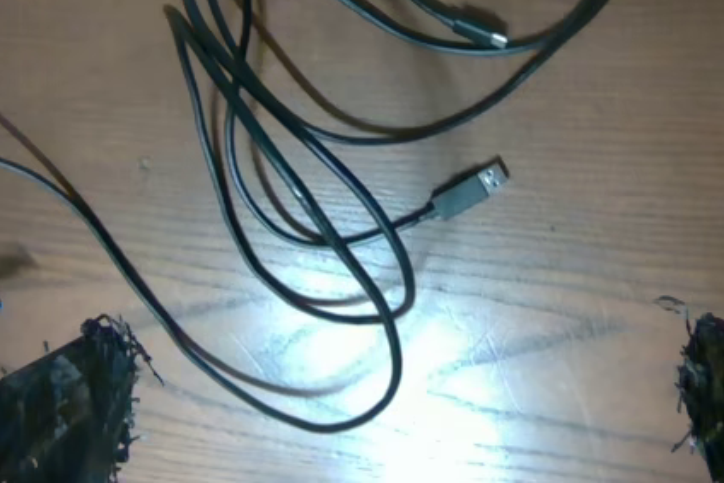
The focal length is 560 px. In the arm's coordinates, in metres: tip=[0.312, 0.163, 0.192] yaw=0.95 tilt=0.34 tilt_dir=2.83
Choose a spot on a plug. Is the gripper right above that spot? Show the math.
Plug: at (472, 188)
Where the gripper would land: (437, 201)
Error right in the image ≈ 0.018 m
Error up in the image ≈ 0.008 m
Image right, in the arm's axes = (cos(yaw), sin(yaw)) = (cos(0.95), sin(0.95)) = (0.582, 0.813)
Image up, in the arm's axes = (-sin(yaw), cos(yaw)) = (-0.813, 0.582)
Move = error right * image right + error up * image up = 0.018 * (0.582, 0.813) + 0.008 * (-0.813, 0.582) = (0.004, 0.019) m
New position = tip + move = (0.312, 0.163) + (0.004, 0.019) = (0.316, 0.182) m
Distance to move = sqrt(0.004^2 + 0.019^2) = 0.019 m
Lined up (within 0.02 m)? 0.019 < 0.02, so yes
